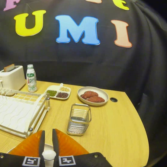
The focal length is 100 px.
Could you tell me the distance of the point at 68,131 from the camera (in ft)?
1.02

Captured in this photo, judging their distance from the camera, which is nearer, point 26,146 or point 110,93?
point 26,146

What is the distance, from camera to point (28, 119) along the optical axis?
25.0cm

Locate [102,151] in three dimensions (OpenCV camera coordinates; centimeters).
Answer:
(9.2, 25.2, 25.6)

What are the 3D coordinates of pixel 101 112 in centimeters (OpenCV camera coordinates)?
(10.3, 16.6, 48.7)

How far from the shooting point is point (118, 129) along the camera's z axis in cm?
37.6

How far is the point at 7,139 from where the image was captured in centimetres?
21.0

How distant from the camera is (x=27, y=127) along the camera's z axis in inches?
9.15

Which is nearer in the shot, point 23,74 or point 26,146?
point 26,146

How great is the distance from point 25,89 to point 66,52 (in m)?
0.45

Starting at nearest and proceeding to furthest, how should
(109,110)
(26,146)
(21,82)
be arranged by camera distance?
(26,146) → (109,110) → (21,82)

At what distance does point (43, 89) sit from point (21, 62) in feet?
1.26

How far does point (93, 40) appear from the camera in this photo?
0.72m

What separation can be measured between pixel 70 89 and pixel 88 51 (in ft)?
1.24

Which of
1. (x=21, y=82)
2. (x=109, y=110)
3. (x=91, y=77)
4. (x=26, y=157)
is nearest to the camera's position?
(x=26, y=157)

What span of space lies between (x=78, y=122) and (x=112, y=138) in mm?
176

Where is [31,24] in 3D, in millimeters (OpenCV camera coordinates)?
(-369, -594, 609)

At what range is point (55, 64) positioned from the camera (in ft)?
2.53

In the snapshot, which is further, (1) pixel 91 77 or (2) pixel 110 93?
(1) pixel 91 77

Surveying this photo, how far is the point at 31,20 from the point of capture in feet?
1.95

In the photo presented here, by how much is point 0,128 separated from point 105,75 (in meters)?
0.82

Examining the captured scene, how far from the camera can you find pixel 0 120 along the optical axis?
273mm

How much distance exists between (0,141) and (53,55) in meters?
0.74
